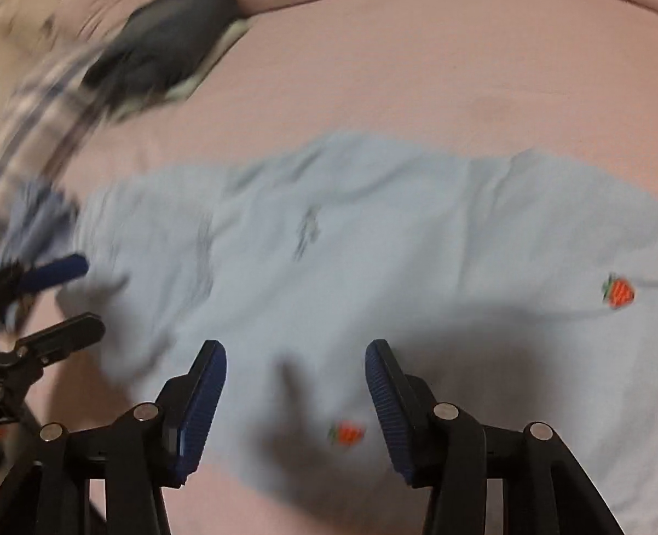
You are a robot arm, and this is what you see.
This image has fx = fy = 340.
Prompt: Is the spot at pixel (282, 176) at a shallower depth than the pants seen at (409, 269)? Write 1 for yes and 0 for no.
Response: 0

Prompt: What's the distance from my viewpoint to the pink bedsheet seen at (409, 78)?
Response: 22.7 cm.

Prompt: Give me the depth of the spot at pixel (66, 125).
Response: 41.6 cm.

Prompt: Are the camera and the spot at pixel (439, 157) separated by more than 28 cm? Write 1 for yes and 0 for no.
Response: 0

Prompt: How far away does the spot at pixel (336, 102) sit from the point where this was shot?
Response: Approximately 24.2 cm.

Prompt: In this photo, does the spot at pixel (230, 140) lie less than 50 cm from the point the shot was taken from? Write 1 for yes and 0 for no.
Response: 1

